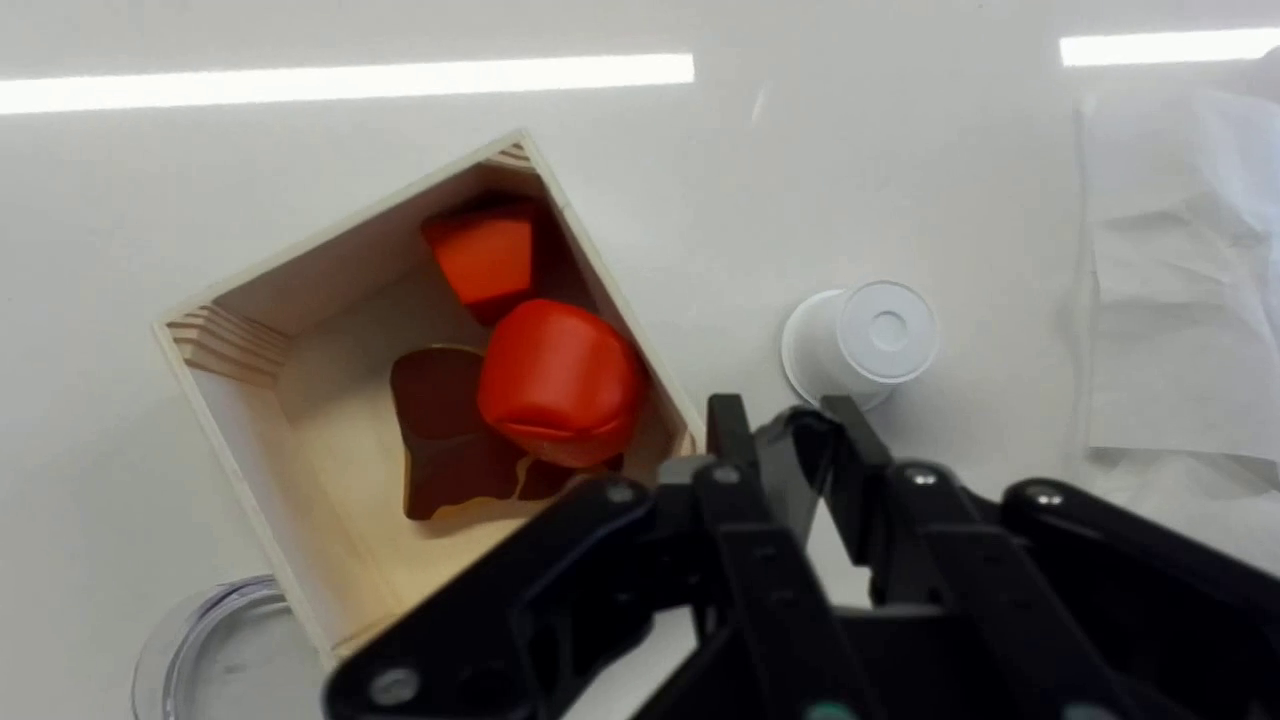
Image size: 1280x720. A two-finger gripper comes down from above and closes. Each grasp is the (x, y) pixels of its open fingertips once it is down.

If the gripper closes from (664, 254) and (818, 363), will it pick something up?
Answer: No

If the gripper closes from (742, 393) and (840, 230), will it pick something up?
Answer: No

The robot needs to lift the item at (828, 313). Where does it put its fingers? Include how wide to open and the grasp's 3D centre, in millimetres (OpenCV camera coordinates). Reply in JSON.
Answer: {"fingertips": [[804, 280], [886, 418]], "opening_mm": 61, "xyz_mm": [76, -5, 281]}

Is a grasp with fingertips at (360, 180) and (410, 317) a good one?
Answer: Yes

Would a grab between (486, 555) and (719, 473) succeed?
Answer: No

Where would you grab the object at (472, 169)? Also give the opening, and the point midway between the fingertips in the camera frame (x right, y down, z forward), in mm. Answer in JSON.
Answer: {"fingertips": [[440, 397], [639, 287]], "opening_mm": 80, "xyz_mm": [-37, -8, 260]}

